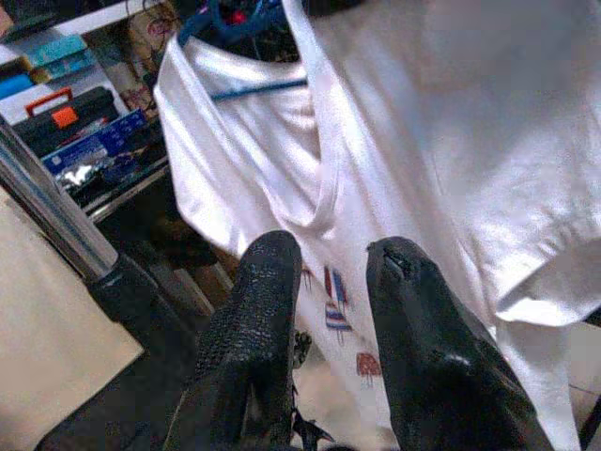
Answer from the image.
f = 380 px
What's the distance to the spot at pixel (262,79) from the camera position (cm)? 31.4 cm
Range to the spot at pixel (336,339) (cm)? 49.3 cm
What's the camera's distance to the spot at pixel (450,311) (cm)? 6.8 cm
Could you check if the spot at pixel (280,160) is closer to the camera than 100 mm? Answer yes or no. no
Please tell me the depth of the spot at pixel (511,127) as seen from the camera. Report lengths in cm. 25.5 cm
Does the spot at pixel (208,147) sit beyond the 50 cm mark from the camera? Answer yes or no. no
